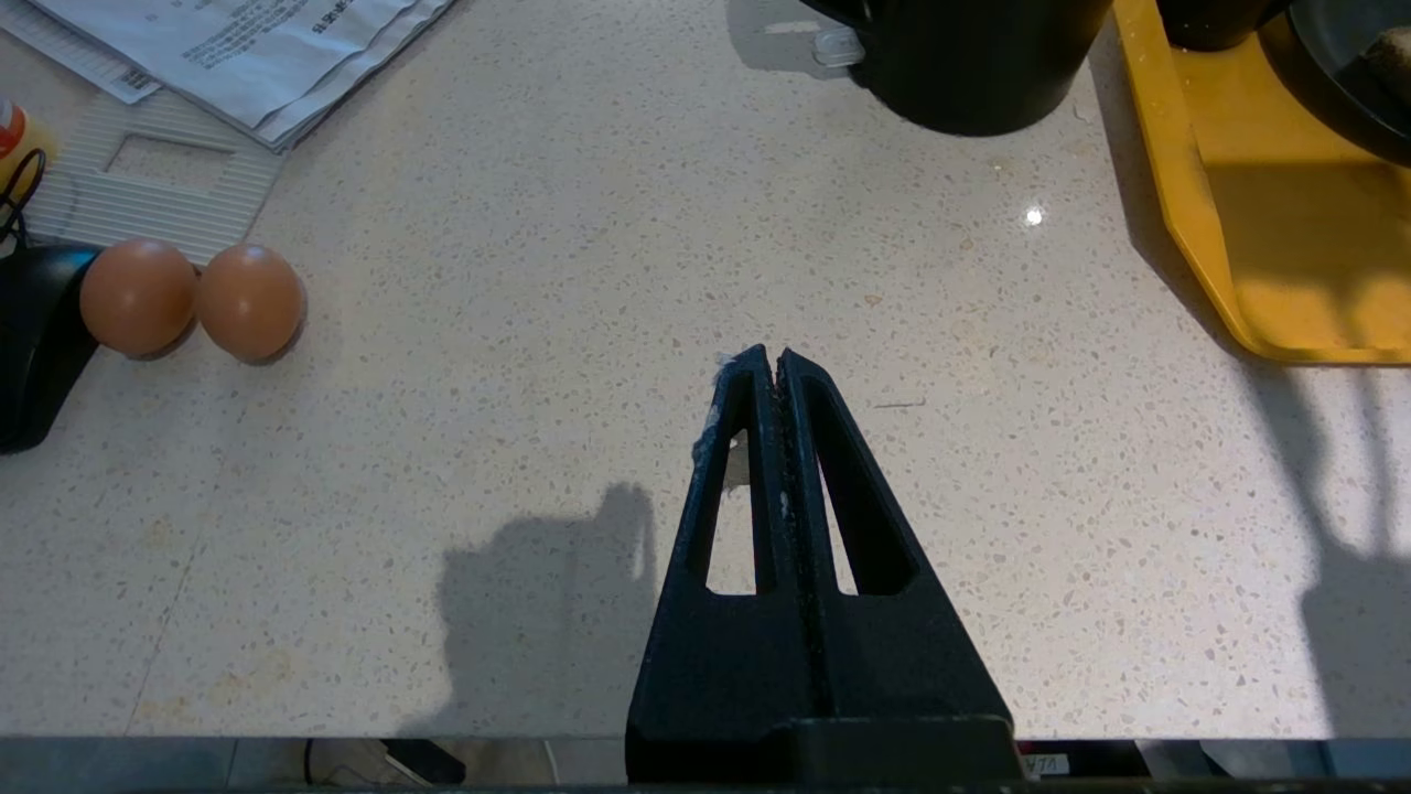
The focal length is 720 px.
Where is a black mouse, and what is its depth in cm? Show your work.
Location: (46, 340)
Edge pixels: (51, 246), (51, 425)
Size in pixels = 425 − 246 = 179 px
Real size ≈ 9.2 cm
Depth = focal length × real size / size in pixels = 720 × 9.2 / 179 = 37.0 cm
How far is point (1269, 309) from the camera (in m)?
0.369
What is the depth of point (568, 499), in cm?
33.8
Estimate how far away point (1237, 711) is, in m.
0.300
